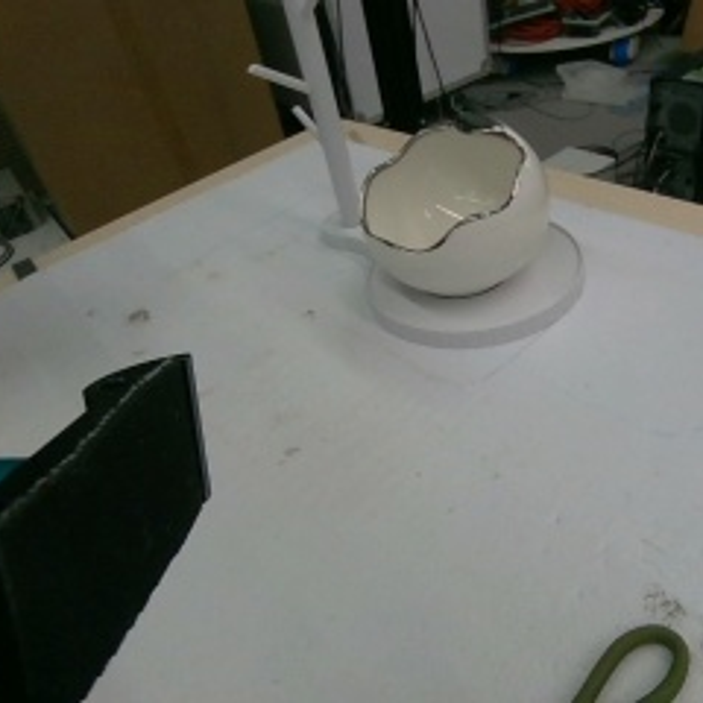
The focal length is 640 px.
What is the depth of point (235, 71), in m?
1.959
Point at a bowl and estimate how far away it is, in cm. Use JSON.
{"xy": [455, 197], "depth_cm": 49.0}
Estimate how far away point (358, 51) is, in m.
1.812
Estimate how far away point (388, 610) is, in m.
0.298
